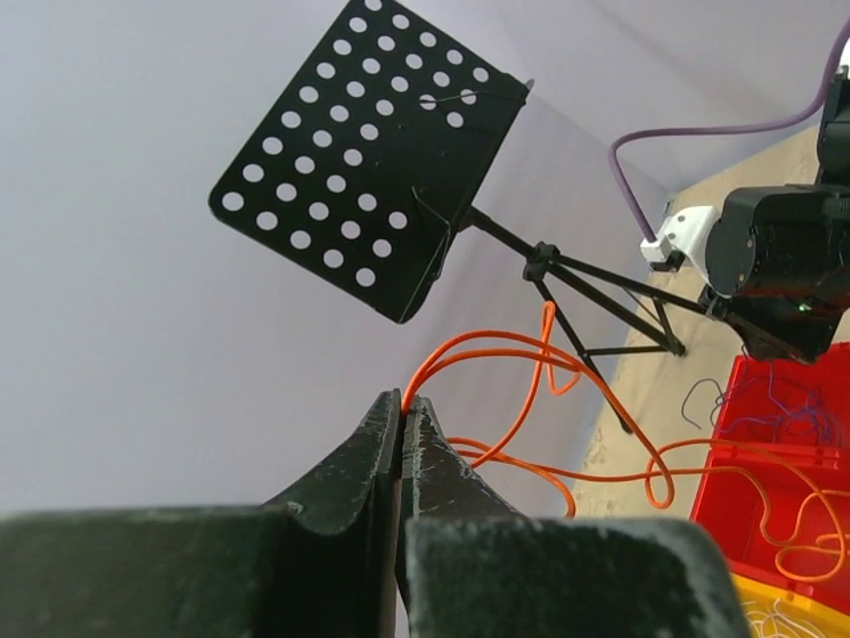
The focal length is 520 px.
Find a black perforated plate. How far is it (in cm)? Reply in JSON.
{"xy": [355, 180], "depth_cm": 63.3}
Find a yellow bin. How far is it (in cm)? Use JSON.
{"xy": [801, 610], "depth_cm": 3.0}
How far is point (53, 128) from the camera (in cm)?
77.7
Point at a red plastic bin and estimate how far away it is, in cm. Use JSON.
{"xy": [727, 505], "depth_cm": 55.9}
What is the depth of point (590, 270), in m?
0.714
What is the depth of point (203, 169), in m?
0.833
